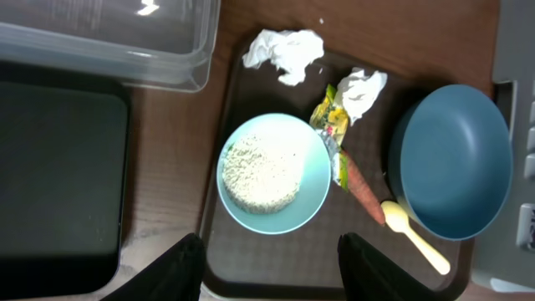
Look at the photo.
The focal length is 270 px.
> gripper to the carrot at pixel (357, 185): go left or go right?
From what I can see, right.
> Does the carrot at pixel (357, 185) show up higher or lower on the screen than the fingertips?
In the picture, the carrot at pixel (357, 185) appears higher than the fingertips.
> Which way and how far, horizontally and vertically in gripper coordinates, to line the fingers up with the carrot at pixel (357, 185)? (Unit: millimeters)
To line the gripper up with the carrot at pixel (357, 185) in its own frame, it should move 107 millimeters to the right and 108 millimeters down.
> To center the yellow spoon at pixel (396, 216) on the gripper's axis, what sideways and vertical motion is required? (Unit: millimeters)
It's 169 millimeters to the right and 162 millimeters down.
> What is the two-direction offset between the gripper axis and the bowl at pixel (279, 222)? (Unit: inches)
The in-plane displacement from the gripper axis to the bowl at pixel (279, 222) amounts to 0.5 inches to the right and 4.8 inches down.
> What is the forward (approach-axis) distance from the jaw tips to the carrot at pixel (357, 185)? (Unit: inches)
About 8.1 inches, forward only.
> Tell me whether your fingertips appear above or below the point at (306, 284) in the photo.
The fingertips appear above the point at (306, 284) in the photo.
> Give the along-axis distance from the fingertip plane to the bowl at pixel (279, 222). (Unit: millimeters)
153 millimeters ahead.
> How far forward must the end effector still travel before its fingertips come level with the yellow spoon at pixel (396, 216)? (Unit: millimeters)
Something like 213 millimeters.
